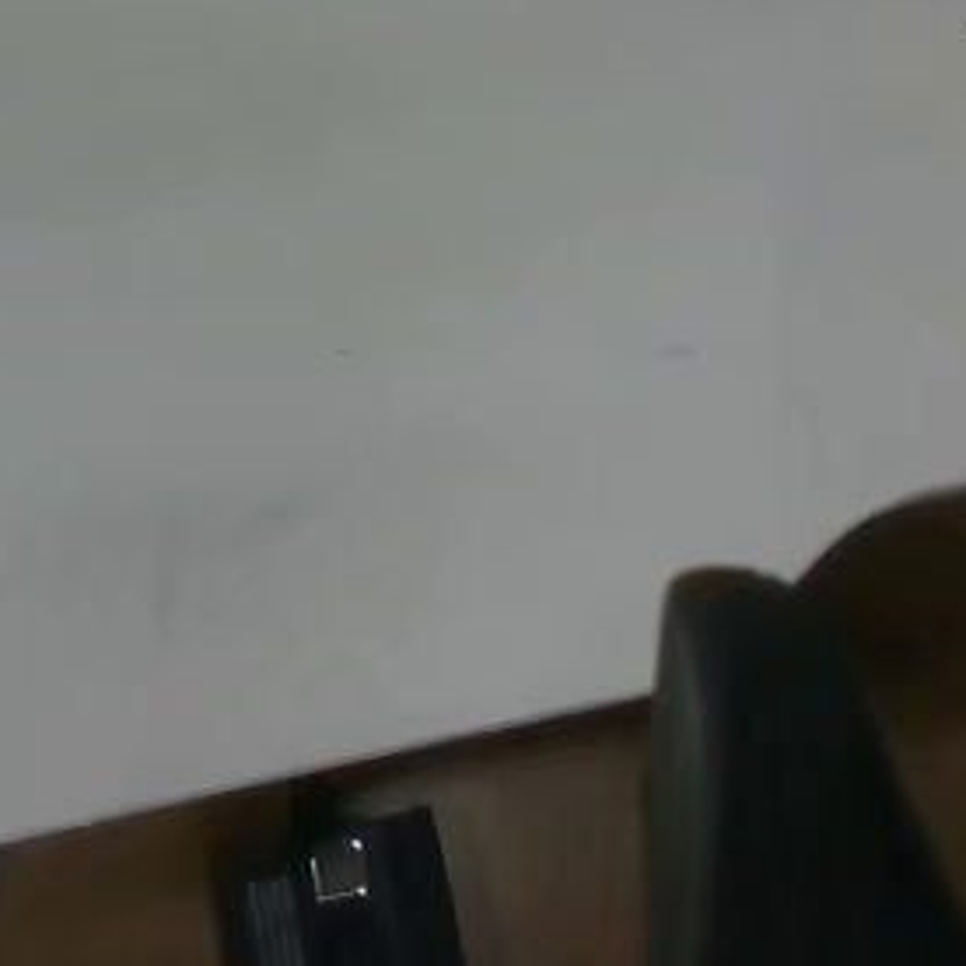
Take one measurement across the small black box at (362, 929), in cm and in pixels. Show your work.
Real size ≈ 12.0 cm
Opposite edges: (222, 929), (456, 929)
Size in pixels = 456 - 222 = 234 px
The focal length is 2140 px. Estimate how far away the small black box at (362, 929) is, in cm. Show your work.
Depth = focal length * real size / size in pixels = 2140 * 12.0 / 234 = 109.7 cm
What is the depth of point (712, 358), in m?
0.42
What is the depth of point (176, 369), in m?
0.42
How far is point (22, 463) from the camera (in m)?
0.42
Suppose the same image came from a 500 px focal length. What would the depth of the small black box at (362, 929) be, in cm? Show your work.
Depth = focal length * real size / size in pixels = 500 * 12.0 / 234 = 25.6 cm
